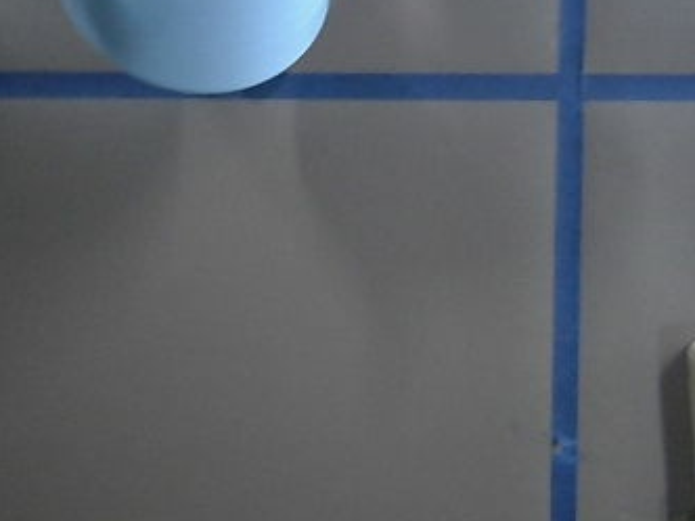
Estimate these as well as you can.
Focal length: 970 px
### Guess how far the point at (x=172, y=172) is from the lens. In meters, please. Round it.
0.36 m.

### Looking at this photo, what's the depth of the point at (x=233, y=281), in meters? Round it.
0.37 m.

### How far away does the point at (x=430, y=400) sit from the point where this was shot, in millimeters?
366 mm.

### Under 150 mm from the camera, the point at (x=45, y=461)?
No.

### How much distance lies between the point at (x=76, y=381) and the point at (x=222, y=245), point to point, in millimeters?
75 mm.

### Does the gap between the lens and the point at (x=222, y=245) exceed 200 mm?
Yes.

